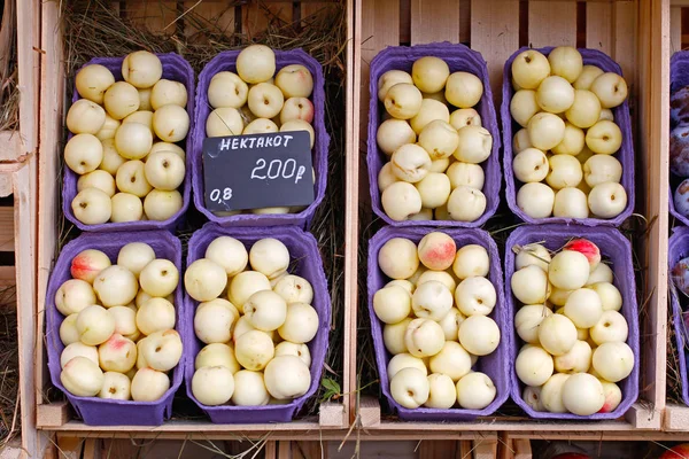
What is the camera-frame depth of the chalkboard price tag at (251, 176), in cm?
209.0
